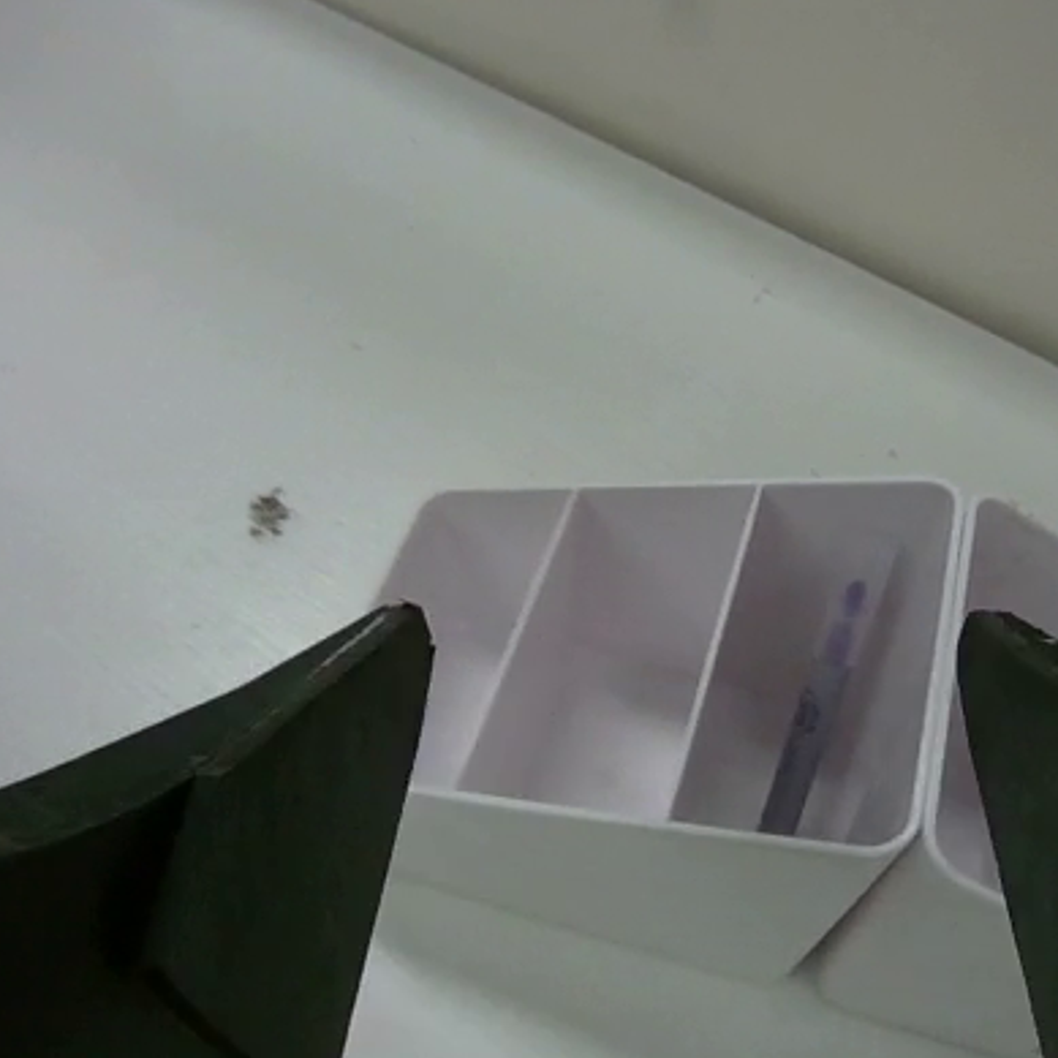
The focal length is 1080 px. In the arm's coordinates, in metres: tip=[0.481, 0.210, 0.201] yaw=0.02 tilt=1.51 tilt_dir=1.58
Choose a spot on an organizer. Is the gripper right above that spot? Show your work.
Organizer: pixel (643, 847)
Spot straight below the gripper: (648, 860)
Gap right in the image ≈ -0.001 m
Gap up in the image ≈ 0.004 m
Image right, in the arm's axes = (cos(yaw), sin(yaw)) = (cos(0.02), sin(0.02)) = (1.000, 0.020)
Image up, in the arm's axes = (-sin(yaw), cos(yaw)) = (-0.020, 1.000)
Move = gap right · image right + gap up · image up = -0.001 · (1.000, 0.020) + 0.004 · (-0.020, 1.000) = (-0.001, 0.004) m
New position = tip + move = (0.481, 0.210) + (-0.001, 0.004) = (0.480, 0.214) m
Length of the move = √((-0.001)² + 0.004²) = 0.004 m
Lined up (within 0.02 m)? 0.004 < 0.02, so yes
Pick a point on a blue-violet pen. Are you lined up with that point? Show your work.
Blue-violet pen: pixel (817, 713)
Spot straight below the gripper: (648, 860)
Gap right in the image ≈ 0.048 m
Gap up in the image ≈ 0.054 m
Image right, in the arm's axes = (cos(yaw), sin(yaw)) = (cos(0.02), sin(0.02)) = (1.000, 0.020)
Image up, in the arm's axes = (-sin(yaw), cos(yaw)) = (-0.020, 1.000)
Move = gap right · image right + gap up · image up = 0.048 · (1.000, 0.020) + 0.054 · (-0.020, 1.000) = (0.047, 0.055) m
New position = tip + move = (0.481, 0.210) + (0.047, 0.055) = (0.528, 0.265) m
Length of the move = √(0.047² + 0.055²) = 0.072 m
Lined up (within 0.02 m)? 0.072 ≥ 0.02, so no
